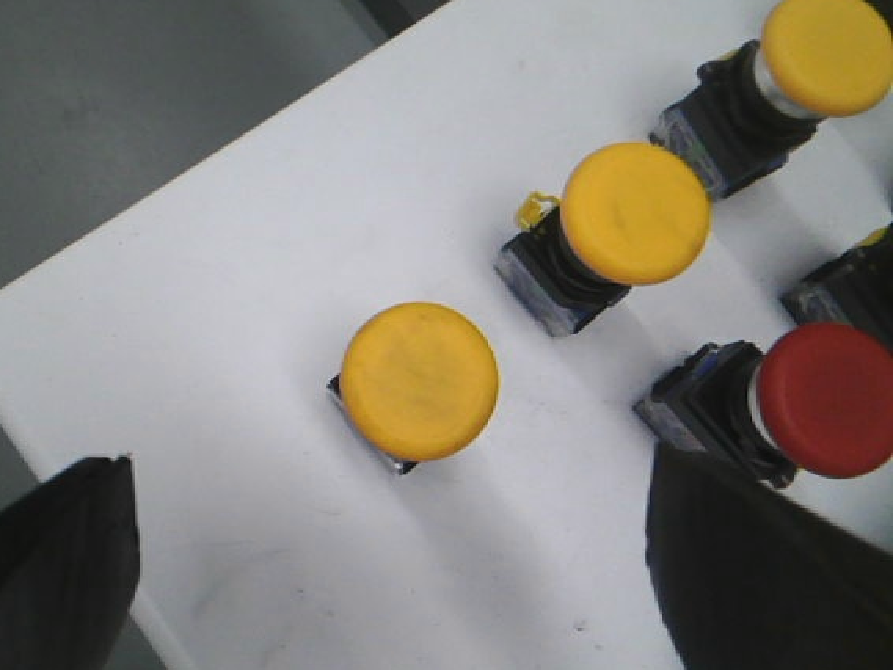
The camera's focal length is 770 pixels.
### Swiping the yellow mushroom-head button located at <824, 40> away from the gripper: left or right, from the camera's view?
Right.

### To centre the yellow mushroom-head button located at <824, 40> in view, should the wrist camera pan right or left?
Right.

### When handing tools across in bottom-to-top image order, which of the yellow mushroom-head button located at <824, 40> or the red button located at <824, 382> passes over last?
The yellow mushroom-head button.

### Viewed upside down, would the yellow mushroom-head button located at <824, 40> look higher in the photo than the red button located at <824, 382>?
No.

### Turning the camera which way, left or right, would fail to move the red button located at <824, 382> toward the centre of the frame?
Left.

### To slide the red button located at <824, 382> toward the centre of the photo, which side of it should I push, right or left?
Right.

